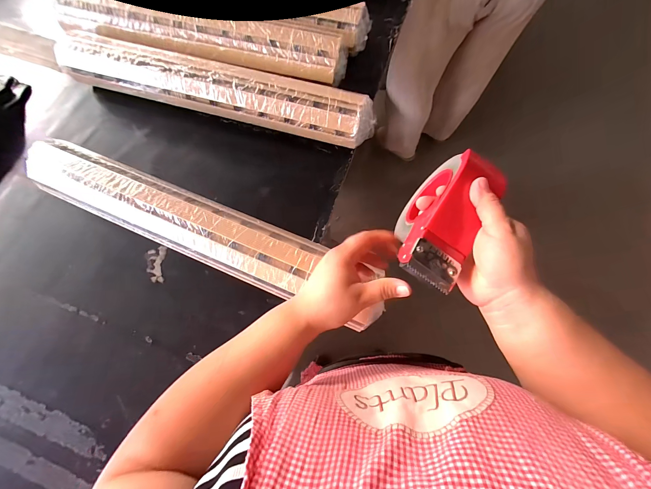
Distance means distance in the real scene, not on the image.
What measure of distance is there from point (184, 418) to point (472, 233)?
0.334m

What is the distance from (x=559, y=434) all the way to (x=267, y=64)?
64.9 cm

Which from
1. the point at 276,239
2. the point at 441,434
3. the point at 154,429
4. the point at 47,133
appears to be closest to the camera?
the point at 441,434

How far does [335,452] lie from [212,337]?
13.05 inches

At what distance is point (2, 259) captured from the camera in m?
0.502

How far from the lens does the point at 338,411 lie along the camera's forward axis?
235 mm

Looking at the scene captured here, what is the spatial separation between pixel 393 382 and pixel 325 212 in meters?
0.317

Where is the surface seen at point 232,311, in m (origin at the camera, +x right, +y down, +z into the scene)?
(-0.156, 0.112, 0.476)

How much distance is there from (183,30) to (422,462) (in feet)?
2.490

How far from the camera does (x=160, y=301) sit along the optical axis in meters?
0.489

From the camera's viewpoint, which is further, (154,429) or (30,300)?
(30,300)

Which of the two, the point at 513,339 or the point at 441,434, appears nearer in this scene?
the point at 441,434

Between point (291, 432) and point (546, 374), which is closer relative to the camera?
point (291, 432)

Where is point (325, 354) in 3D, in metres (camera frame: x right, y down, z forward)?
(-0.001, 0.435, 1.135)

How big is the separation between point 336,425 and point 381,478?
0.051 meters

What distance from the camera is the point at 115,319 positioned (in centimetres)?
48.2

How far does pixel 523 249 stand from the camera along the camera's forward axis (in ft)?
0.880

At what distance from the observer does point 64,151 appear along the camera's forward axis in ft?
1.546

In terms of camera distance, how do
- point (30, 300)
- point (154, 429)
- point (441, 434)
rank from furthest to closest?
1. point (30, 300)
2. point (154, 429)
3. point (441, 434)

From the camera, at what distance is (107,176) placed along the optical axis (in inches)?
17.80

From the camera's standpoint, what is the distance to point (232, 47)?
21.99 inches

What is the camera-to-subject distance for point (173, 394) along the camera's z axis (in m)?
0.283

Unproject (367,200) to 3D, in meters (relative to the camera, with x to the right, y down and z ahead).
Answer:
(0.216, -0.227, 1.476)
